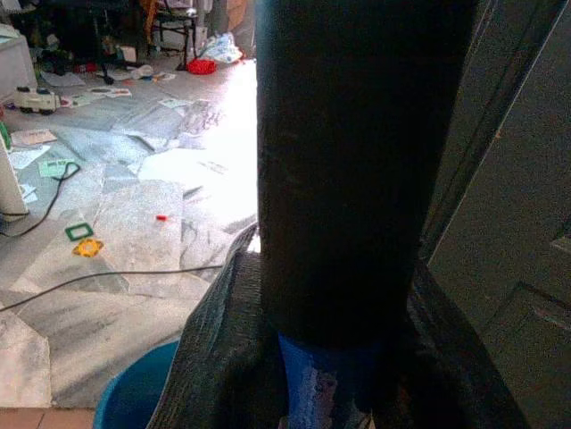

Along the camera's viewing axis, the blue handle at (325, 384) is 2.4 inches out.
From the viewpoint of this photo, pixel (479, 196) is 20.3 inches away.
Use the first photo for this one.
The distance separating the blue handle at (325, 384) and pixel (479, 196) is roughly 20.8 inches.
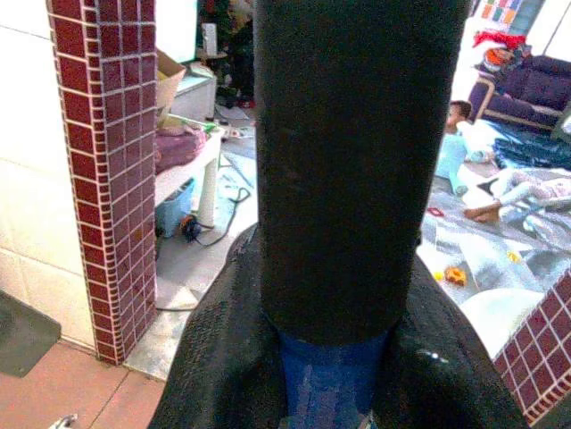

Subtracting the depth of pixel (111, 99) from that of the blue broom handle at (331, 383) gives -20.1 inches.
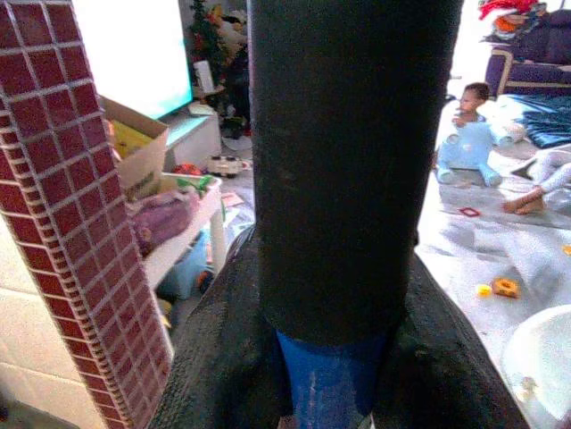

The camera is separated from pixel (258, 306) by 2.5 inches.
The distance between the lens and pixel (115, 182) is 24.5 inches.
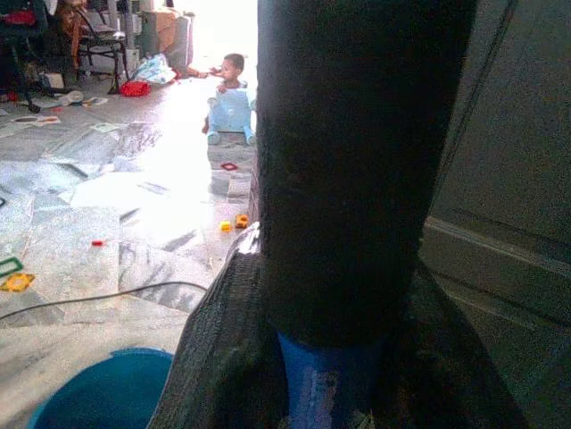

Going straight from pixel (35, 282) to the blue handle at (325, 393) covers 54.7 inches.
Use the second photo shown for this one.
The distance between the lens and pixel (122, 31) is 21.8 inches.
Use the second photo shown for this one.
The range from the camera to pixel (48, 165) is 25.6 inches.
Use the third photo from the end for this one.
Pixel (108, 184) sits 25.0 inches from the camera.
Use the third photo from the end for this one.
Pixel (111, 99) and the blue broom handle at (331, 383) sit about 24.2 inches from each other.
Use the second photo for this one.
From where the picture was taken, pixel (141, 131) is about 27.3 inches away.
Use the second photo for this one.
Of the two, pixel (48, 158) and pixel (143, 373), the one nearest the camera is pixel (48, 158).
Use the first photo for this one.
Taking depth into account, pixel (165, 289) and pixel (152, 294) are 1.5 inches apart.
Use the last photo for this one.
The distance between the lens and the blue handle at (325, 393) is 2.5 inches.
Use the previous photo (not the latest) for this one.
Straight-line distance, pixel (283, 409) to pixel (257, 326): 0.7 inches.
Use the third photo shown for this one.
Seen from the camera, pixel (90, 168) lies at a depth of 22.0 inches.
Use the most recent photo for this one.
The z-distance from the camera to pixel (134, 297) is 46.0 inches.
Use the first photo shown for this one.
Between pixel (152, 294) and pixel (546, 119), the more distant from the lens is pixel (152, 294).
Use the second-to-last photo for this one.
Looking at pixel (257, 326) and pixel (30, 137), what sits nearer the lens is pixel (257, 326).
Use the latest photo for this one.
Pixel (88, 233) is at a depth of 55.6 inches.
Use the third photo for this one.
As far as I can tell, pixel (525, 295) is 49.0 inches from the camera.
